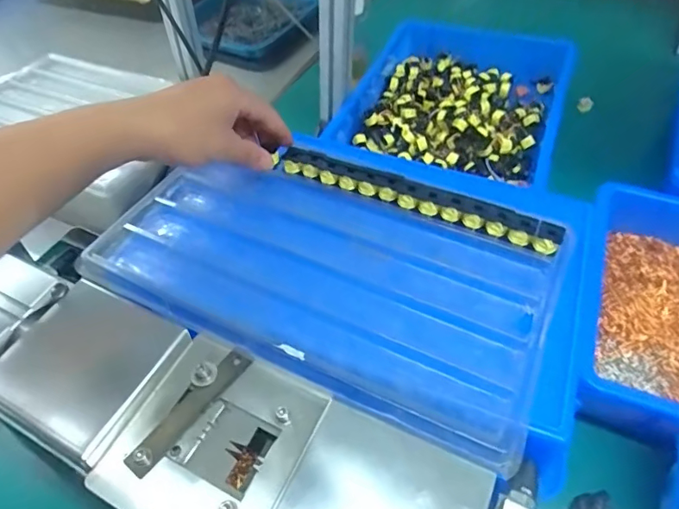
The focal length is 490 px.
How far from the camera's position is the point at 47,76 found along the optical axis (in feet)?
2.269

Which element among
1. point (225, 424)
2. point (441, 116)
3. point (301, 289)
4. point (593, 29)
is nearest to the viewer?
point (225, 424)

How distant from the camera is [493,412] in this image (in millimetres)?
296

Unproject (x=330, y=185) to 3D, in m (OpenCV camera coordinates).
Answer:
(-0.009, -0.059, 0.425)

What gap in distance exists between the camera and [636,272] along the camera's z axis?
48.9cm

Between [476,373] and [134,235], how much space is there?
27.5 cm

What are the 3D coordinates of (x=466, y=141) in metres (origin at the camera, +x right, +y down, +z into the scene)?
(0.154, -0.140, 0.624)

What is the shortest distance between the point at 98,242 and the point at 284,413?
201mm

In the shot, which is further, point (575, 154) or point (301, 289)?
point (575, 154)

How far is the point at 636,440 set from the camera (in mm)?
404

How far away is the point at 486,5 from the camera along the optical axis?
39.65 inches

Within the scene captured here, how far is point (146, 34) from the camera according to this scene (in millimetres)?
963

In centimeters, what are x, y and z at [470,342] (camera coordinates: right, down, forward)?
(8.6, 5.9, 33.7)

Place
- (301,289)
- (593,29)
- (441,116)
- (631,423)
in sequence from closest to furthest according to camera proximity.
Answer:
1. (301,289)
2. (631,423)
3. (441,116)
4. (593,29)

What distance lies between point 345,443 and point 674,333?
324 millimetres

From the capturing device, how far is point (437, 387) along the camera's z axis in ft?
1.023

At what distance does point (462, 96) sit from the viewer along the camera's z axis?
27.08 inches

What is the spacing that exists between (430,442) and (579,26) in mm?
985

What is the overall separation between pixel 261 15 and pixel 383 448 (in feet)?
2.789

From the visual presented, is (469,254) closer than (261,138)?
Yes

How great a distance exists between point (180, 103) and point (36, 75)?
49.7 cm

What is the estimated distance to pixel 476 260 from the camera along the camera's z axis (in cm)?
38.3

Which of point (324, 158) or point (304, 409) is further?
point (324, 158)
